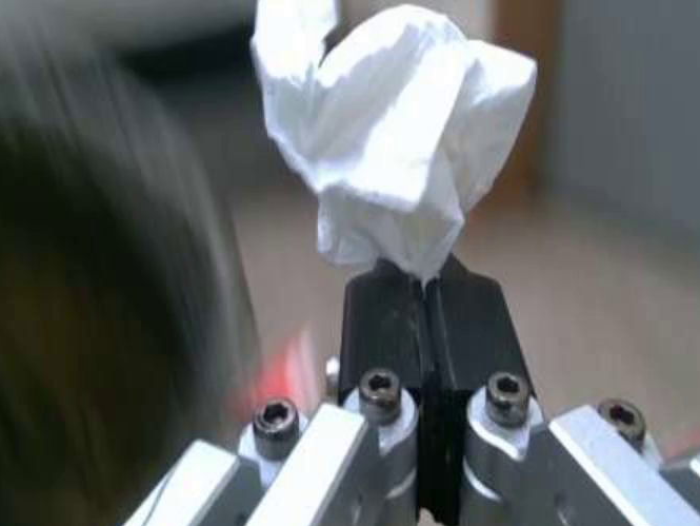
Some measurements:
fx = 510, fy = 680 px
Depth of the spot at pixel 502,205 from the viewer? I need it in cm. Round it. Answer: 110 cm
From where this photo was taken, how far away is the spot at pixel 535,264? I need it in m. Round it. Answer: 1.13 m
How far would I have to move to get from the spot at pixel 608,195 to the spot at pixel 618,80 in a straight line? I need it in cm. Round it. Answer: 20 cm
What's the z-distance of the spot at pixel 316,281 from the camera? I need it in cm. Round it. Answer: 98 cm
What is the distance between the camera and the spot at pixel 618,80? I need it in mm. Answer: 1101 mm
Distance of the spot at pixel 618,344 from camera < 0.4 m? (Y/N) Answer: N
